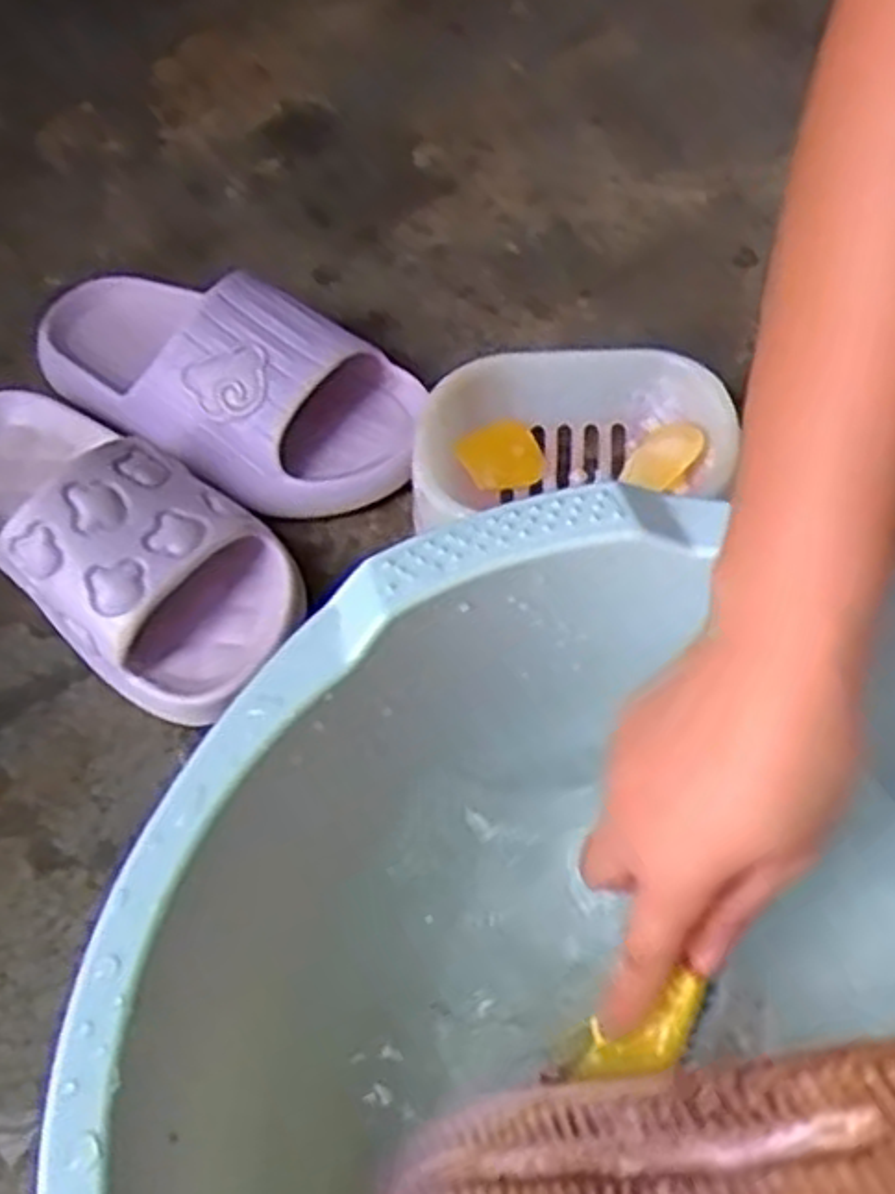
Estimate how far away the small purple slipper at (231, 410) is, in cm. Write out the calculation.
Edges: (73, 286), (406, 482)
Real size across the line of sight: about 21.1 cm
Size in pixels = sqrt((406 - 73)^2 + (482 - 286)^2) = 386 px
Focal length: about 1130 px
Depth = focal length * real size / size in pixels = 1130 * 21.1 / 386 = 61.8 cm
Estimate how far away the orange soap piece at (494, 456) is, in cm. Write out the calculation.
Edges: (455, 456), (544, 456)
Real size across the line of sight: about 4.5 cm
Size in pixels = 544 - 455 = 89 px
Depth = focal length * real size / size in pixels = 1130 * 4.5 / 89 = 57.1 cm
